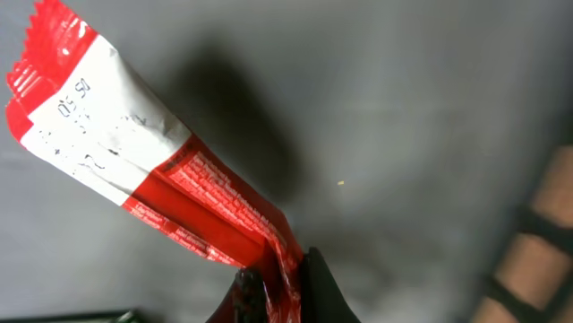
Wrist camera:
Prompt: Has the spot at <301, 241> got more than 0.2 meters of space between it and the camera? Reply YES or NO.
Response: NO

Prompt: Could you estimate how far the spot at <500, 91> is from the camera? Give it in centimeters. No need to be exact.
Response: I'd say 9 centimeters.

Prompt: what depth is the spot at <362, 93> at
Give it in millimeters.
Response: It's about 91 millimeters away.

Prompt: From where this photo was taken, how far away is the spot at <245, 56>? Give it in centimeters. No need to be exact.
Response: 8 centimeters, roughly.

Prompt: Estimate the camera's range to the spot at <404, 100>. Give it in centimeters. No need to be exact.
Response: 9 centimeters, roughly.

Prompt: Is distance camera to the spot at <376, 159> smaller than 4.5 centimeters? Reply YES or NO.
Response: NO

